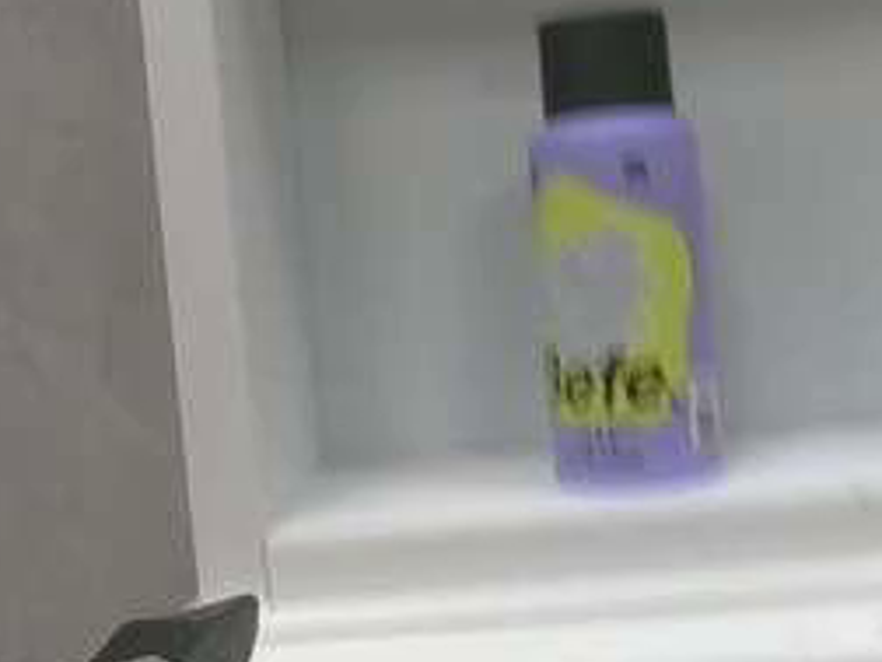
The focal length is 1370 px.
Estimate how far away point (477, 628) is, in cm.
31.9
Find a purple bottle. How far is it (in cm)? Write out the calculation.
Pixel: (617, 155)
Endpoints: (604, 13), (638, 481)
Size in pixels = √((638 - 604)² + (481 - 13)²) = 469 px
Real size ≈ 11.5 cm
Distance = focal length × real size / size in pixels = 1370 × 11.5 / 469 = 33.6 cm
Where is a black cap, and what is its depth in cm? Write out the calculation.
Pixel: (600, 50)
Endpoints: (544, 63), (666, 55)
Size in pixels = √((666 - 544)² + (63 - 55)²) = 122 px
Real size ≈ 3.0 cm
Distance = focal length × real size / size in pixels = 1370 × 3.0 / 122 = 33.7 cm
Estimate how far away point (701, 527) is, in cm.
32.5
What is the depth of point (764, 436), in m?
0.391
